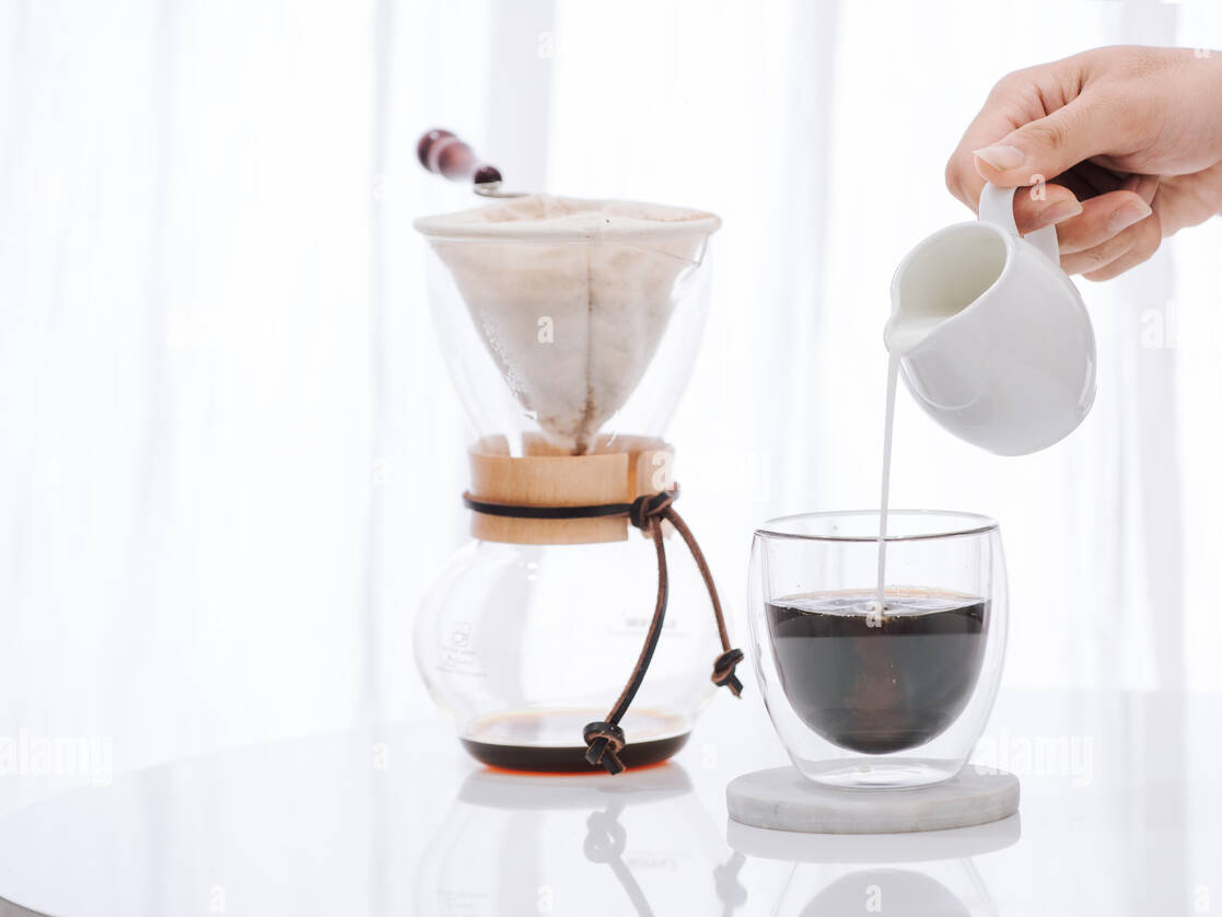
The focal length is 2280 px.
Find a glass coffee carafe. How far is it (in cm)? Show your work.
Position in the image: (569, 483)
Edge pixels: (569, 200), (573, 768)
Span in pixels = √((573 - 569)² + (768 - 200)²) = 568 px
Actual span ≈ 20.6 cm
Depth = focal length × actual span / span in pixels = 2280 × 20.6 / 568 = 82.7 cm
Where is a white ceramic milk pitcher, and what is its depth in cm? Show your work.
Position in the image: (993, 333)
Edge pixels: (953, 225), (1038, 450)
Span in pixels = √((1038 - 953)² + (450 - 225)²) = 241 px
Actual span ≈ 7.9 cm
Depth = focal length × actual span / span in pixels = 2280 × 7.9 / 241 = 74.7 cm
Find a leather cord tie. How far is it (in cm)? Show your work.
Position in the image: (649, 525)
Edge pixels: (617, 506), (626, 767)
Span in pixels = √((626 - 617)² + (767 - 506)²) = 261 px
Actual span ≈ 9.4 cm
Depth = focal length × actual span / span in pixels = 2280 × 9.4 / 261 = 82.1 cm
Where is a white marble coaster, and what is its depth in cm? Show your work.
Position in the image: (871, 804)
Edge pixels: (725, 801), (1015, 801)
Span in pixels = 1015 - 725 = 290 px
Actual span ≈ 9.5 cm
Depth = focal length × actual span / span in pixels = 2280 × 9.5 / 290 = 74.7 cm
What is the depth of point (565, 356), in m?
0.81
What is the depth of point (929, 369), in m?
0.75
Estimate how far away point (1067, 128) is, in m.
0.83
